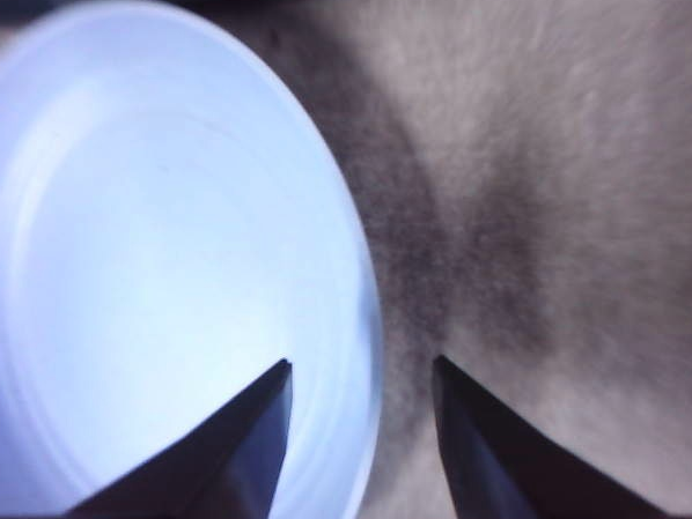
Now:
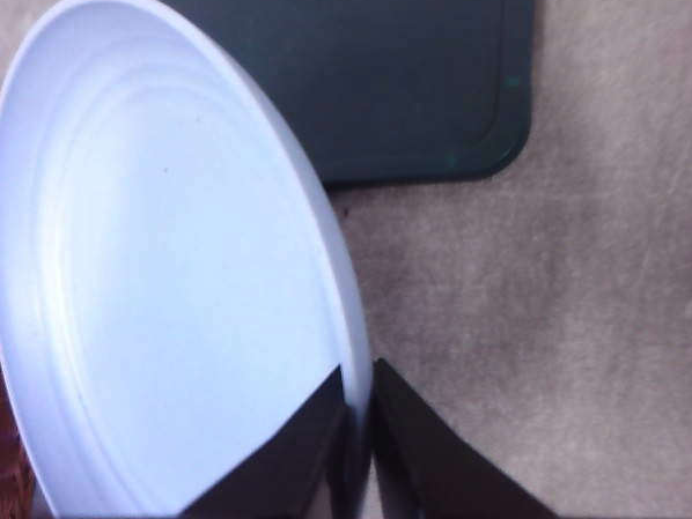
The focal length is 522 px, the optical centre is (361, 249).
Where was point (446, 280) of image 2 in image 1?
[429, 144]
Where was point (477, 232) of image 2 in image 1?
[480, 63]
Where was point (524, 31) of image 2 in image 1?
out of view
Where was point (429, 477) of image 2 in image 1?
on the gripper
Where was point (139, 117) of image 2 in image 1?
out of view
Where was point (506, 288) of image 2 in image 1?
[524, 155]
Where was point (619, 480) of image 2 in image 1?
[685, 442]
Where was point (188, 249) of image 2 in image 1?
out of view
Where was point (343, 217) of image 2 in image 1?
[270, 48]
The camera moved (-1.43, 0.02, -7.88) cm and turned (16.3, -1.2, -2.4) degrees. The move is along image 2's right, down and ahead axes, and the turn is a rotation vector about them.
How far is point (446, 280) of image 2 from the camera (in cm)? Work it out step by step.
Same point in image 1: (429, 144)
Lens distortion: small
Without the rotation = (429, 144) rotated by (-16.3, 1.2, 2.4) degrees = (440, 297)
Parallax in y = 297 - 280 = 17 px
Pixels from centre = 297 - 249 = 48 px
Depth = (focal length * move down - pixels from centre * move ahead) / parallax = (522 * 0.02 - 48 * (-7.88)) / 17 = (10.44 - (-378.24)) / 17 = 388.68 / 17 = 22.9 cm
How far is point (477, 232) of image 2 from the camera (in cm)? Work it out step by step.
Same point in image 1: (480, 63)
Lens distortion: small
Without the rotation = (480, 63) rotated by (-16.3, 1.2, 2.4) degrees = (489, 223)
Parallax in x = 489 - 477 = 12 px
Pixels from centre = 489 - 361 = 128 px
Depth = (focal length * move right - pixels from centre * move ahead) / parallax = (522 * (-1.43) - 128 * (-7.88)) / 12 = (-746.46 - (-1008.64)) / 12 = 262.18 / 12 = 21.8 cm
